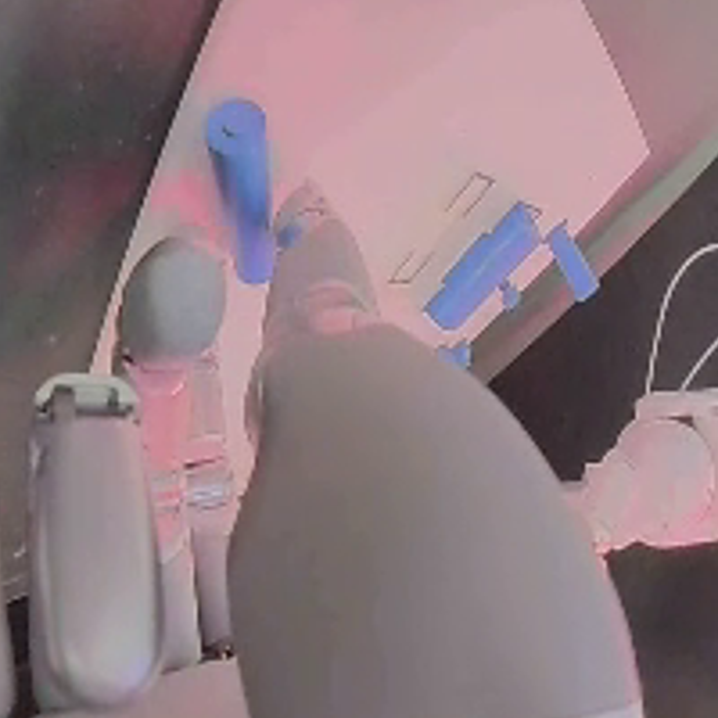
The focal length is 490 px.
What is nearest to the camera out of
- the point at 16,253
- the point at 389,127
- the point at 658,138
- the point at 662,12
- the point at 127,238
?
the point at 16,253

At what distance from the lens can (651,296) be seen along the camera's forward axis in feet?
2.28

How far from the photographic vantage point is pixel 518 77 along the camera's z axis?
17.1cm

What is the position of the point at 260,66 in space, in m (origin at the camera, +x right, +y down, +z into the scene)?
(-0.022, -0.055, 0.104)

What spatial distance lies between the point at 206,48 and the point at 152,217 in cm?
4.2

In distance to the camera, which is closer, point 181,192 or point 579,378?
point 181,192

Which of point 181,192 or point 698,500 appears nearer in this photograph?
point 181,192

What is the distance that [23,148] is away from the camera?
8.2cm

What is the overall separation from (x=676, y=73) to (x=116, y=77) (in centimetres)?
34.4

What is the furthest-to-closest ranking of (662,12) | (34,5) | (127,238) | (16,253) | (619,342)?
(619,342), (662,12), (127,238), (16,253), (34,5)

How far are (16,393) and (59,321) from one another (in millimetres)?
33

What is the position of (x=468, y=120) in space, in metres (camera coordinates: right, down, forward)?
(0.042, -0.071, 0.172)

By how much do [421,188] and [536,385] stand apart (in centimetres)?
67.6

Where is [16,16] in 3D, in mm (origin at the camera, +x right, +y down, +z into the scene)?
(-58, -49, 62)

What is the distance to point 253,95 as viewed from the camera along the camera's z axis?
0.358 ft

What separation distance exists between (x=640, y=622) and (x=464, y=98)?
3.380 feet

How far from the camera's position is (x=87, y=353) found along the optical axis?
148mm

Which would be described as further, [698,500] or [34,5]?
[698,500]

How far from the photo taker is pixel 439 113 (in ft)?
0.52

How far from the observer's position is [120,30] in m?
0.08

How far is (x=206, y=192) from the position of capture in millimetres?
124

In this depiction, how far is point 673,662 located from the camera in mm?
837

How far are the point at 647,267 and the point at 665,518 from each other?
0.43 m
